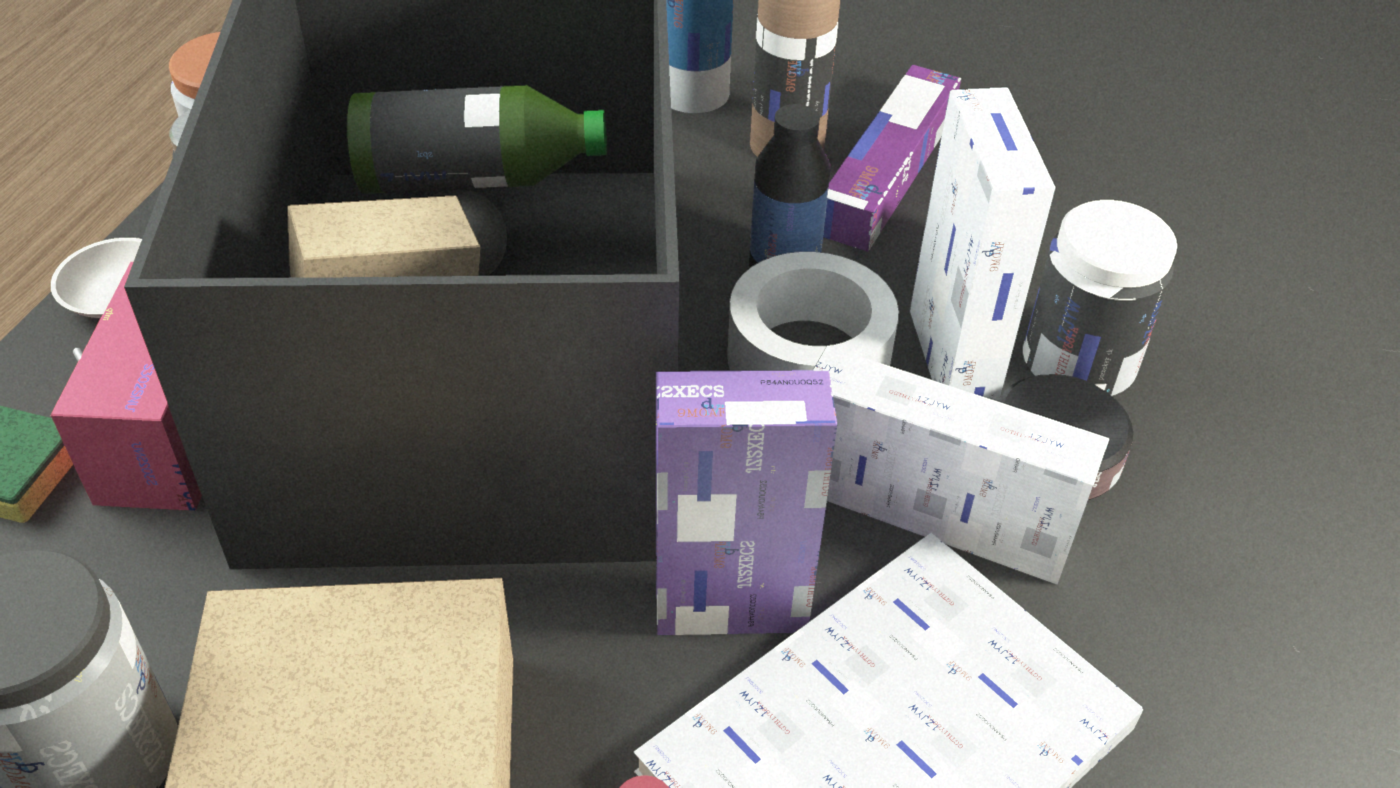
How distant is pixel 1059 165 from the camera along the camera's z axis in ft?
3.57

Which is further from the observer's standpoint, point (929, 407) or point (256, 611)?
point (929, 407)

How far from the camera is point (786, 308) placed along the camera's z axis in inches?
37.12

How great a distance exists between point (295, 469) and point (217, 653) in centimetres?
11.2

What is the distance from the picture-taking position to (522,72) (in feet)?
3.26

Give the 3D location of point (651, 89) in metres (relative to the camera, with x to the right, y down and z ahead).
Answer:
(-0.036, -0.226, 1.009)

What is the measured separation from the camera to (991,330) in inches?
33.22

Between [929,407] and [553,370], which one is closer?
[553,370]

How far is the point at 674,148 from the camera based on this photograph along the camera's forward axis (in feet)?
3.58

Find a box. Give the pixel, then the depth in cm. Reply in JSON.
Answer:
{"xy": [979, 241], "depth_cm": 79.3}

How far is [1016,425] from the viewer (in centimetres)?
76.3

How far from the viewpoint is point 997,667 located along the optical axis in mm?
736

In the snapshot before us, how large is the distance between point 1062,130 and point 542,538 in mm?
596

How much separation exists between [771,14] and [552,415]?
0.42m

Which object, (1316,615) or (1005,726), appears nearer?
(1005,726)

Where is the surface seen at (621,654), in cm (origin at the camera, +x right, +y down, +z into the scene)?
(-4.4, 14.6, 76.1)

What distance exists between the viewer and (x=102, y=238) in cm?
234.6

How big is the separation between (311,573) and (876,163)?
50.7 centimetres
